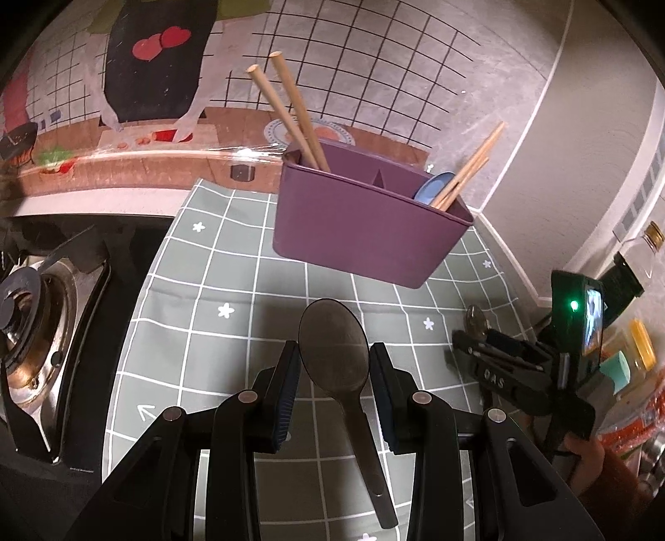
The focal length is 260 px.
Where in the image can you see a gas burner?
(25, 316)

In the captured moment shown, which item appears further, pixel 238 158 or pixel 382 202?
pixel 238 158

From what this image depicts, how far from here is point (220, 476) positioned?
4.5 cm

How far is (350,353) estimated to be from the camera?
0.14m

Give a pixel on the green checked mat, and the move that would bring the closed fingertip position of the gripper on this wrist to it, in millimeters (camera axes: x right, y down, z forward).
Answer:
(233, 291), offset (-89, -26, 87)

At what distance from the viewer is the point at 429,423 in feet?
0.21

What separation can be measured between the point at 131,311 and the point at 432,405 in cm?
22.6

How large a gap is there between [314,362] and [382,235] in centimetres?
14.5

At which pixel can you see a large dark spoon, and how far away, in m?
[333,346], 0.137 m

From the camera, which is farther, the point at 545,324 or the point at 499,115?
the point at 545,324

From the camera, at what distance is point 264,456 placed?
13.7 cm

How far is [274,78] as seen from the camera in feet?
0.73

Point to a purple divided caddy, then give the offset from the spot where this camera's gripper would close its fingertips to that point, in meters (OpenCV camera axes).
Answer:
(365,233), offset (0.030, -0.079, 0.103)

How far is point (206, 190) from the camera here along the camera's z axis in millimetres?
282

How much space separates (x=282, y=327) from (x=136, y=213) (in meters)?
0.24

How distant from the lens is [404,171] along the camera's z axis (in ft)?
0.85

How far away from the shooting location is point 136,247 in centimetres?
20.9

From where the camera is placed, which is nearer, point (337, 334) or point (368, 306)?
point (337, 334)

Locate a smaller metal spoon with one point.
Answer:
(476, 319)

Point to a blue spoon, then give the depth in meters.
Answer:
(432, 191), 0.256 meters

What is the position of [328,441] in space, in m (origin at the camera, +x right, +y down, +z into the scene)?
(-0.004, 0.113, 0.156)

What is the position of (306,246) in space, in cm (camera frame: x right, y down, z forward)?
(-2.7, -3.5, 25.1)

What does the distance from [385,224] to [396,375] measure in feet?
0.52
